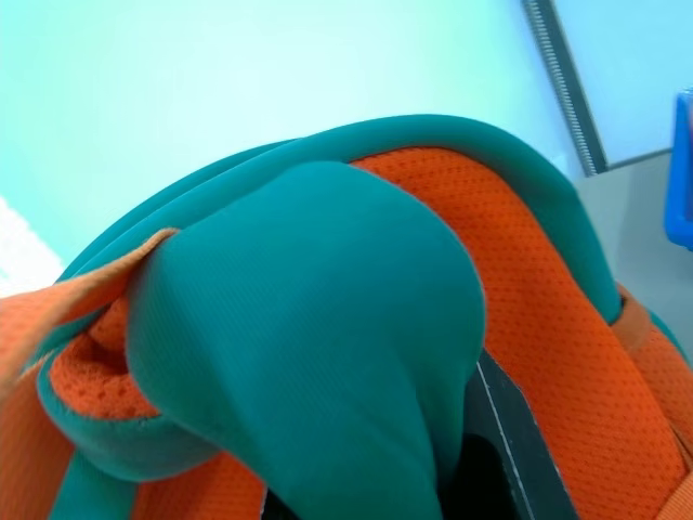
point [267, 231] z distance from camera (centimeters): 6
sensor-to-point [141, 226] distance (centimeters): 8
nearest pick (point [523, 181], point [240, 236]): point [240, 236]
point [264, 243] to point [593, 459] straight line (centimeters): 9
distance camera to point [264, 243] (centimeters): 6
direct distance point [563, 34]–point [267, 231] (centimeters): 82
